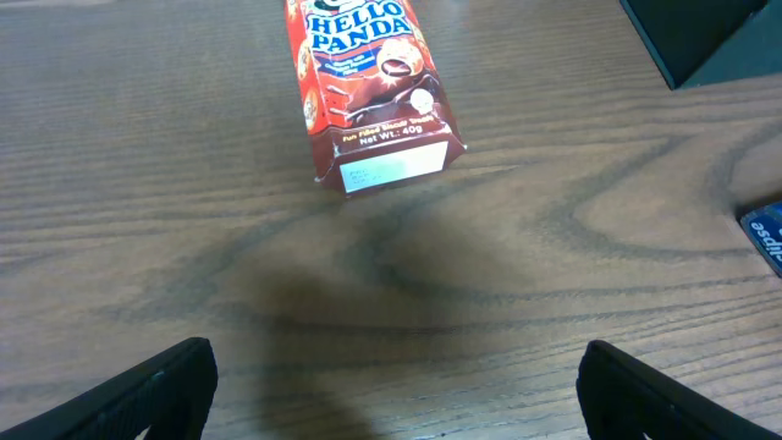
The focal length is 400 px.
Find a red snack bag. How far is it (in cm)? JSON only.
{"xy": [381, 124], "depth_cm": 19.1}
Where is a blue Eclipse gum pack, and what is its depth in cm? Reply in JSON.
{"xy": [761, 221], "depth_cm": 21.3}
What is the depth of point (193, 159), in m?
0.228
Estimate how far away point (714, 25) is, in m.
0.219
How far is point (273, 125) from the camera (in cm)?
23.8
